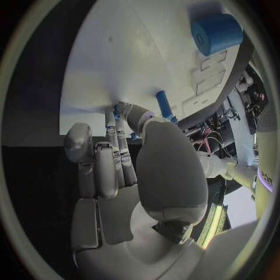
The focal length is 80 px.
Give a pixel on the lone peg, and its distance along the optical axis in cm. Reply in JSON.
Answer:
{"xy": [163, 105], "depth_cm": 11.0}

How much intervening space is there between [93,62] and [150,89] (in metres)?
0.087

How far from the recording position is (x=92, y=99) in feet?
0.307

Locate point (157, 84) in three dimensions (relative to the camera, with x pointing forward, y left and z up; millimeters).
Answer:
(110, -31, 70)

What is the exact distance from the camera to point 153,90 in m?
0.119

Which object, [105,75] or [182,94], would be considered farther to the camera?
[182,94]

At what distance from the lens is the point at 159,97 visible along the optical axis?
0.383 feet

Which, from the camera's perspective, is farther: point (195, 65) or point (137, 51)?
point (195, 65)

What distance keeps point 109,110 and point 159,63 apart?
97 millimetres

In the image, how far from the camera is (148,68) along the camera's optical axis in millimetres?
82

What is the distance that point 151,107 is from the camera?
0.532 ft

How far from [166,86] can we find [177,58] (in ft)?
0.150

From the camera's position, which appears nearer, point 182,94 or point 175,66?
point 175,66

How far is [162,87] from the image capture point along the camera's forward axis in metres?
0.119

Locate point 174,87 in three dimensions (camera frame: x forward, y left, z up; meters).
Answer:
(0.123, -0.067, 0.078)

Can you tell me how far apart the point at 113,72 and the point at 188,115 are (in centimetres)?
33.2

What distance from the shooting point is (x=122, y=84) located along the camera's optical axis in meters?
0.092

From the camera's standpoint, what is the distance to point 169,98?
15.3 cm
